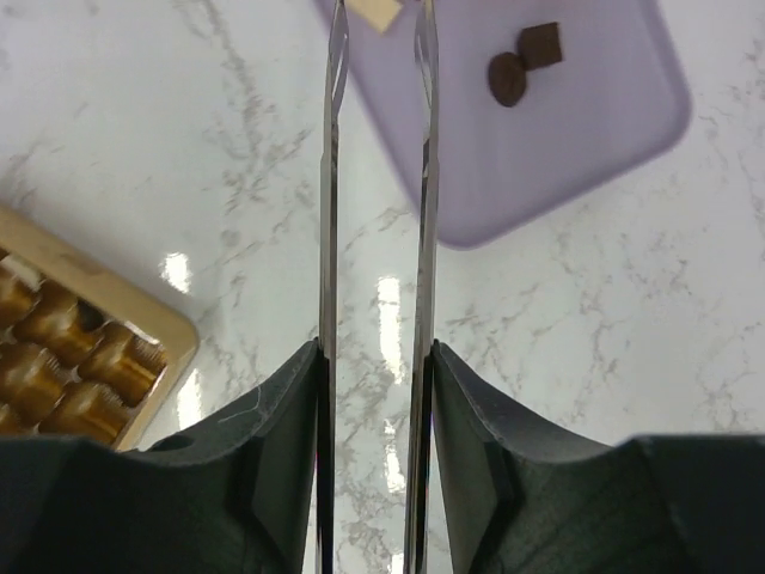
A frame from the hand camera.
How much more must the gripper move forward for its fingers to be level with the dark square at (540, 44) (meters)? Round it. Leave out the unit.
0.25
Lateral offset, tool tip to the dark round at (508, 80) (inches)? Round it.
4 to the right
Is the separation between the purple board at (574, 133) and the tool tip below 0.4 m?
yes
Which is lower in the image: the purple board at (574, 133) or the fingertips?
the fingertips
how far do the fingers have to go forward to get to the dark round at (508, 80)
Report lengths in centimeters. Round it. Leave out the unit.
24
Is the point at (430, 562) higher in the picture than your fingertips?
no
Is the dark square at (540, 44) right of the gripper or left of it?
right
